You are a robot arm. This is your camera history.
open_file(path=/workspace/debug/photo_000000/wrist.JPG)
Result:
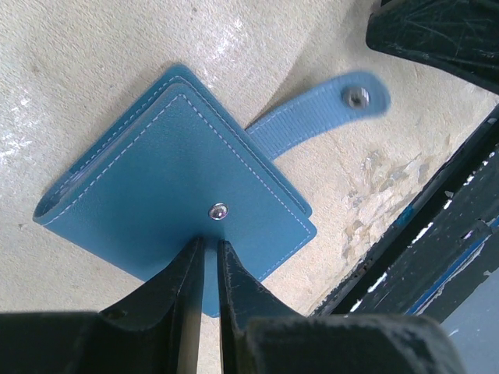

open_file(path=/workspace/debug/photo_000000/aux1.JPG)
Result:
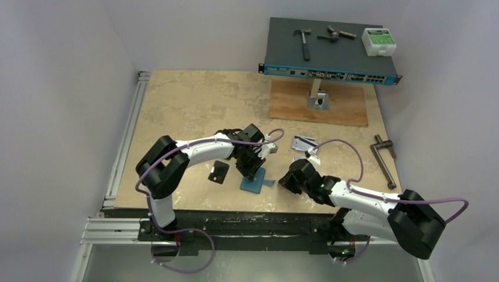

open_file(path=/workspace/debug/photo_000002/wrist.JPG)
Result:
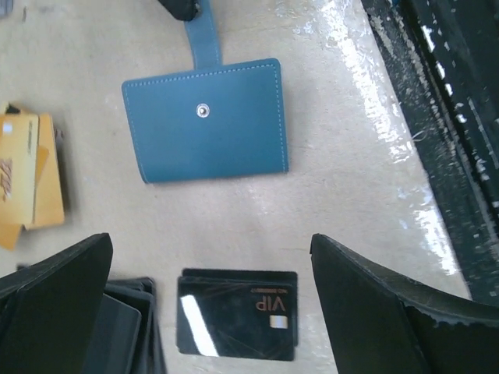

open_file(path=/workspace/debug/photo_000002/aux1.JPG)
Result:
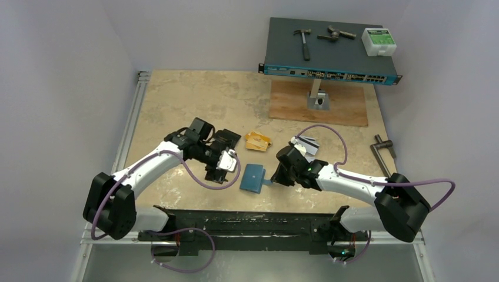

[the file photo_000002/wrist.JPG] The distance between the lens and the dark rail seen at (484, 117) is nine inches.
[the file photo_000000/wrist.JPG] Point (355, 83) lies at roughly six inches from the camera.
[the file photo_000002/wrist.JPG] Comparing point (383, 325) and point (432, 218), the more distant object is point (432, 218).
